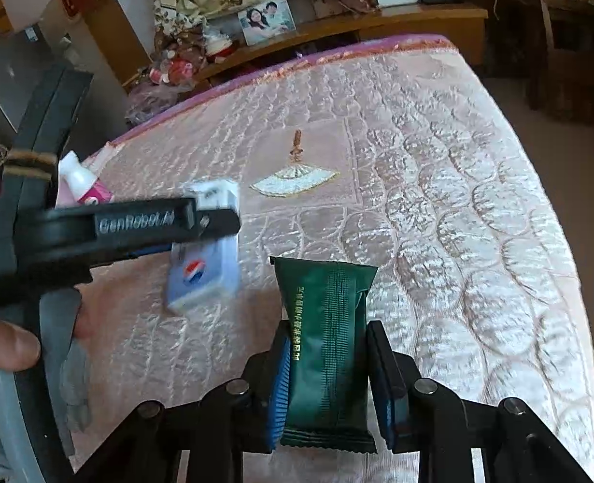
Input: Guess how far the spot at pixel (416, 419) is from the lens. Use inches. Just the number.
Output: 2.4
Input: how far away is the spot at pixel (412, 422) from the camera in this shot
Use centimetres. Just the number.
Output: 6.1
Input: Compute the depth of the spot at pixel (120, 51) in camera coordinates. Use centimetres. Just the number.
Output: 138.8
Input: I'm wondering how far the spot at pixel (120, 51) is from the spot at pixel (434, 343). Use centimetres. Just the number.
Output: 218.2
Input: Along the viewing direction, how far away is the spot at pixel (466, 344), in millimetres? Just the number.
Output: 110
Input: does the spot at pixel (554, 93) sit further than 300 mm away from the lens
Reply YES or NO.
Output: YES
